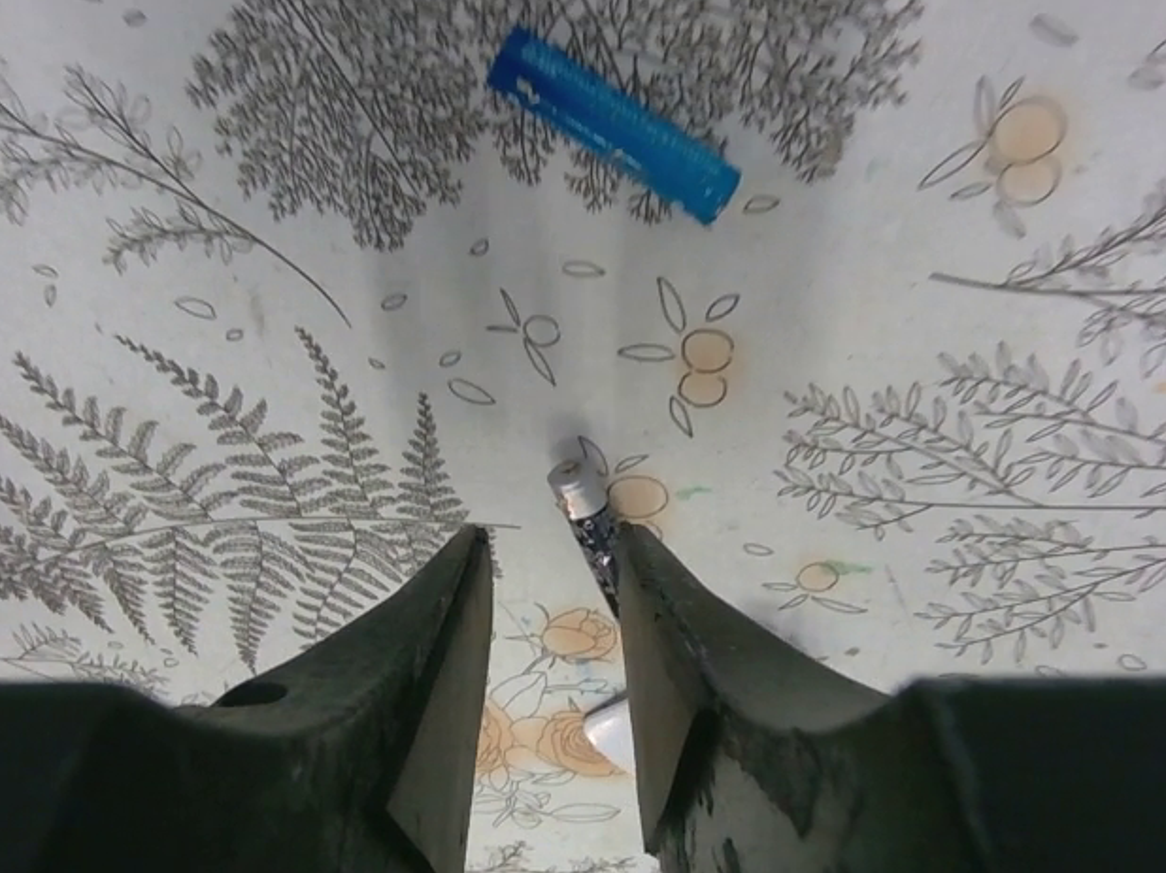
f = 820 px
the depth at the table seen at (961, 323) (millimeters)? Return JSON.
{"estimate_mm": 142}
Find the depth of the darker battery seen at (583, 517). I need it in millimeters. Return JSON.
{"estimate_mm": 170}
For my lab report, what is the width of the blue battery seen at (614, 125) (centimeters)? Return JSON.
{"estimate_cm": 1.0}
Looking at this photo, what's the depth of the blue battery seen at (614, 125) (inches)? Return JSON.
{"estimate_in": 5.0}
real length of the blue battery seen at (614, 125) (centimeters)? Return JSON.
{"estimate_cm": 4.2}
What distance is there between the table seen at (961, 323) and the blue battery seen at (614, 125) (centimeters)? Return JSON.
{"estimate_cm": 7.0}
